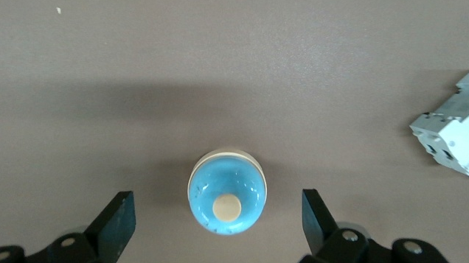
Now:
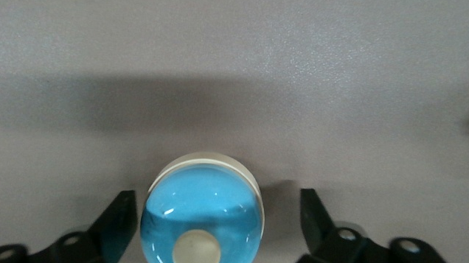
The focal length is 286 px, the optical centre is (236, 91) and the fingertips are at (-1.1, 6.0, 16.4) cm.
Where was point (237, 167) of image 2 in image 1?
[249, 158]
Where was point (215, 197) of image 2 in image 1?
[237, 175]
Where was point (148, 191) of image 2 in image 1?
[192, 171]
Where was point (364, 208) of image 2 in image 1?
[333, 185]
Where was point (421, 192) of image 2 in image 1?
[371, 175]
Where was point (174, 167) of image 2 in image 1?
[208, 158]
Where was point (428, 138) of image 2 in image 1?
[375, 139]
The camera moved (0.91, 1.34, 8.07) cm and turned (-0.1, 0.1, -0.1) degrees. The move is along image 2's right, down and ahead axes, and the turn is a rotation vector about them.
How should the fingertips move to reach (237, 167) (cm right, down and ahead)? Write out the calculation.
In image 1: (249, 158)
Lens distortion: small
With the camera's turn undone = (249, 158) rotated by (0.1, -0.1, 0.1) degrees = (248, 157)
Parallax in x = 248 - 237 = 11 px
Pixels from centre = 248 - 236 = 12 px
Depth = (focal length * move right - pixels from centre * move ahead) / parallax = (286 * 0.91 - 12 * 8.07) / 11 = (260.26 - 96.84) / 11 = 163.42 / 11 = 14.9 cm
Right of the camera = (x - centre x) * depth / focal length = (237 - 236) * 14.9 / 286 = 0.1 cm
Down from the camera = (y - centre y) * depth / focal length = (167 - 91) * 14.9 / 286 = 4.0 cm
Offset = (right, down, depth) - fingertips = (0.1, 4.0, 14.9) - (-1.1, 6.0, 16.4) = (1.2, -2.0, -1.5) cm
Between the fingers? no
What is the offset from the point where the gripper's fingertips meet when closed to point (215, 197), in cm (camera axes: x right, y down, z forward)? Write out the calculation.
In image 1: (237, 175)
Lens distortion: small
With the camera's turn undone = (237, 175) rotated by (0.1, -0.1, 0.1) degrees = (236, 174)
Parallax in y = 174 - 197 = -23 px
Pixels from centre = 174 - 91 = 83 px
Depth = (focal length * move down - pixels from centre * move ahead) / parallax = (286 * 1.34 - 83 * 8.07) / (-23) = (383.24 - 669.81) / (-23) = -286.57 / (-23) = 12.5 cm
Right of the camera = (x - centre x) * depth / focal length = (215 - 236) * 12.5 / 286 = -0.9 cm
Down from the camera = (y - centre y) * depth / focal length = (197 - 91) * 12.5 / 286 = 4.6 cm
Offset = (right, down, depth) - fingertips = (-0.9, 4.6, 12.5) - (-1.1, 6.0, 16.4) = (0.2, -1.4, -3.9) cm
Between the fingers? maybe
